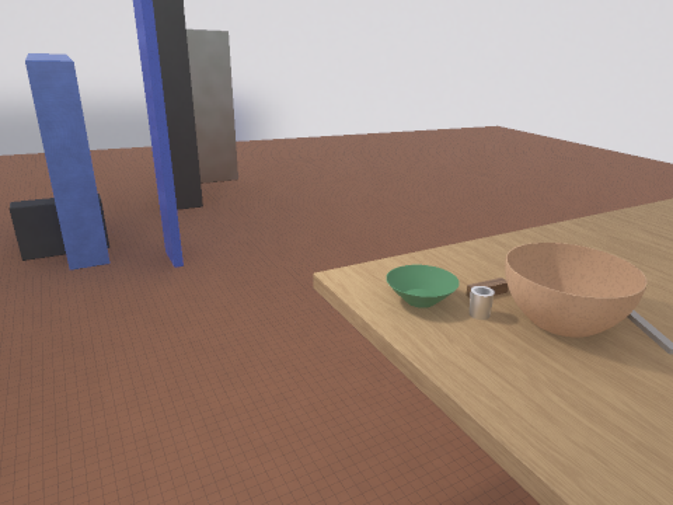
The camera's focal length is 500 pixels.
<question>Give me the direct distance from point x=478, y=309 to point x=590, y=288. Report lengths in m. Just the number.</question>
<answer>0.189</answer>
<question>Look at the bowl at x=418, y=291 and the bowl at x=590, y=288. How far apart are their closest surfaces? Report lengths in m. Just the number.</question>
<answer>0.067</answer>
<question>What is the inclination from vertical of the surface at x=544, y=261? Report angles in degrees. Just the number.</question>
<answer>18</answer>
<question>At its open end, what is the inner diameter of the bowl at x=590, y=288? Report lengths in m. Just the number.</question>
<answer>0.179</answer>
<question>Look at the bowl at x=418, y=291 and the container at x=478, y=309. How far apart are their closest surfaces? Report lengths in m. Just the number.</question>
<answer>0.019</answer>
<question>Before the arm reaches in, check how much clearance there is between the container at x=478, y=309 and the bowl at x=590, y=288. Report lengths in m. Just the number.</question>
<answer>0.021</answer>
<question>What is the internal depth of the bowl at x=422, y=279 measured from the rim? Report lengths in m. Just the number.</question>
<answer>0.029</answer>
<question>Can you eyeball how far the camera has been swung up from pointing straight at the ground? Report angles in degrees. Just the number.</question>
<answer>67</answer>
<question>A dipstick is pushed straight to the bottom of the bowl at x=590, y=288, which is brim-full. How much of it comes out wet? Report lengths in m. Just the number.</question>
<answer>0.080</answer>
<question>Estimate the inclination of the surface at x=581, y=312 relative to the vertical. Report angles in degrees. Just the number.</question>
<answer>14</answer>
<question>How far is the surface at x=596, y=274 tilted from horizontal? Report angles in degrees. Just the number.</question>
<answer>68</answer>
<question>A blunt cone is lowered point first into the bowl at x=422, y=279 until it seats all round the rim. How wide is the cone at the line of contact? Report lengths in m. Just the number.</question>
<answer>0.106</answer>
